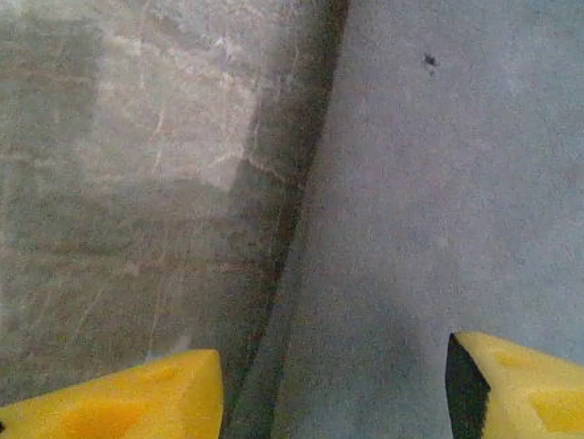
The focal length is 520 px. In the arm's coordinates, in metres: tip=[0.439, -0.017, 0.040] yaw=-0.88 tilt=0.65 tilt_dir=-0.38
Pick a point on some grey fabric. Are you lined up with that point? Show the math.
Grey fabric: pixel (546, 189)
Where the gripper would land if lowered vertically: (296, 331)
Error right in the picture ≈ 0.063 m
Error up in the picture ≈ 0.023 m
Picture right, in the arm's axes = (cos(yaw), sin(yaw)) = (cos(-0.88), sin(-0.88)) = (0.637, -0.771)
Picture up, in the arm's axes = (-sin(yaw), cos(yaw)) = (0.771, 0.637)
Move = error right × picture right + error up × picture up = 0.063 × (0.637, -0.771) + 0.023 × (0.771, 0.637) = (0.058, -0.034) m
New position = tip + move = (0.439, -0.017) + (0.058, -0.034) = (0.497, -0.051) m
Length of the move = √(0.058² + (-0.034)²) = 0.067 m
Lined up (within 0.02 m)? 0.067 ≥ 0.02, so no
